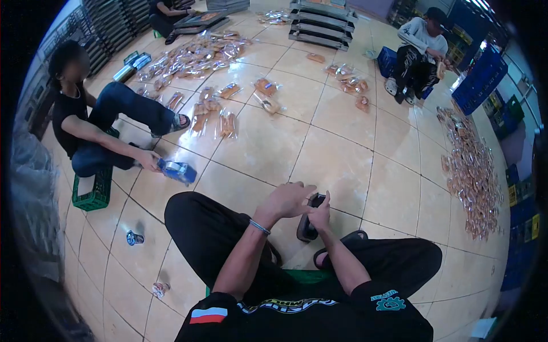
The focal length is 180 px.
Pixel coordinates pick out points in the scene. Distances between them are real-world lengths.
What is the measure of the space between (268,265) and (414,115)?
1516 millimetres

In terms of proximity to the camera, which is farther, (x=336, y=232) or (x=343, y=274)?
(x=336, y=232)

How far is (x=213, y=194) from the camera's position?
76.8 centimetres

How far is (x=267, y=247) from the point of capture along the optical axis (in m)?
0.59

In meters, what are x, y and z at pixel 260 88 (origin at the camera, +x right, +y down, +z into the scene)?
(-0.117, -0.496, 0.997)

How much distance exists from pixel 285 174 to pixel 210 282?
0.59 meters

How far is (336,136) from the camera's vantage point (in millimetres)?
926

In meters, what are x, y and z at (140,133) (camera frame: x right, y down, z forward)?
(-0.848, -0.214, 0.807)

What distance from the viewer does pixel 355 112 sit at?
1009 millimetres

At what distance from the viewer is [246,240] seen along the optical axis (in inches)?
12.44

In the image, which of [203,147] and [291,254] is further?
[203,147]

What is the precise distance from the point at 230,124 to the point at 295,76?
0.60m

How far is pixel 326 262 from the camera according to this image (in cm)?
58.7

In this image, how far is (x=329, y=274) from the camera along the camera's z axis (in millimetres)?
568

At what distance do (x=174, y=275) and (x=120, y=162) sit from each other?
65.2cm

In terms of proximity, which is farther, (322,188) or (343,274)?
(322,188)

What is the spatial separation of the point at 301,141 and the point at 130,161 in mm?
941

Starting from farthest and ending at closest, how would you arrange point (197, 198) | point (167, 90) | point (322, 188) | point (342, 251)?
point (167, 90)
point (322, 188)
point (342, 251)
point (197, 198)

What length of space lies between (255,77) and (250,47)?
1.595ft

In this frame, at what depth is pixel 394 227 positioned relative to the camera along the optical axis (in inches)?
29.88

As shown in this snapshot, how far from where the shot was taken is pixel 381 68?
1260mm

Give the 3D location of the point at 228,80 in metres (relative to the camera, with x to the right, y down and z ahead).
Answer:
(-0.342, -0.596, 1.042)

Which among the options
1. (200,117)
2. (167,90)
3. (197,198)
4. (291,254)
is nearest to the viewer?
(197,198)
